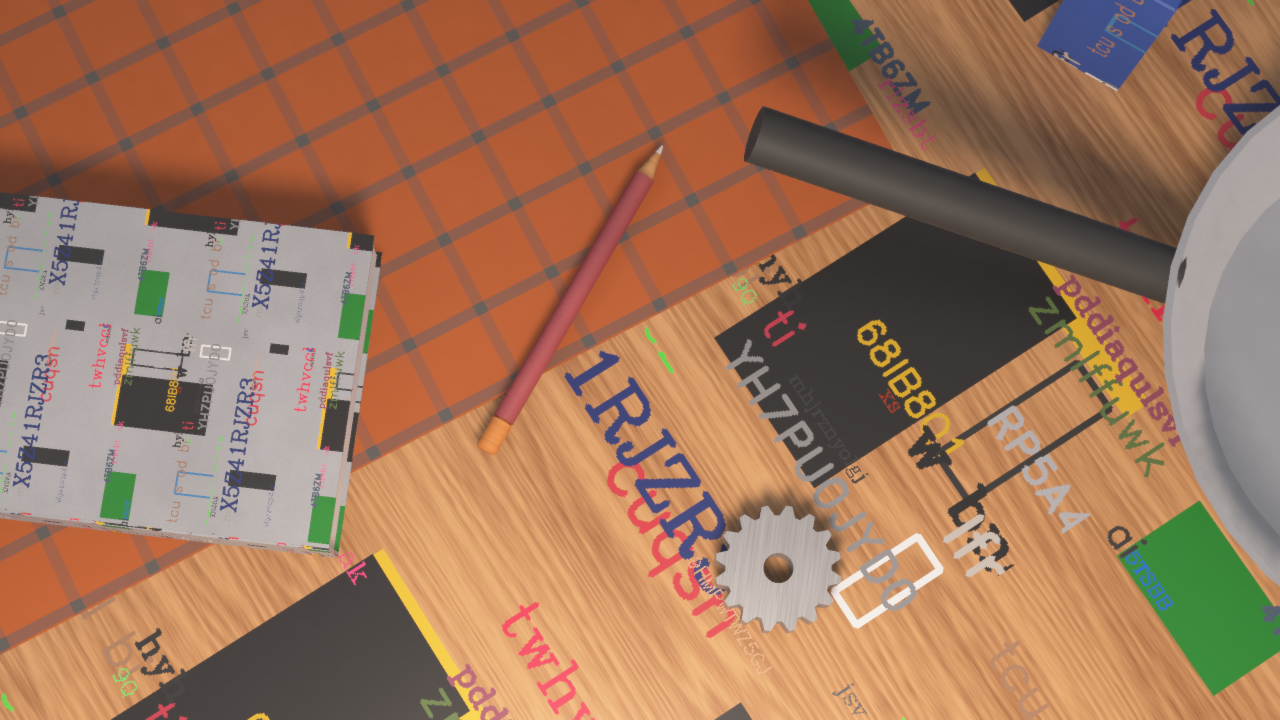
What distance separates the gear seen at x=791, y=549 from the pen seen at x=568, y=306? Report lengths in metres. Number only.
0.129
What distance separates the gear seen at x=791, y=549 from the camera? Report lengths in metres. Number only.
0.785
what is distance of the pen seen at x=568, y=306 to the camera
Report lengths in metres. Number only.
0.809
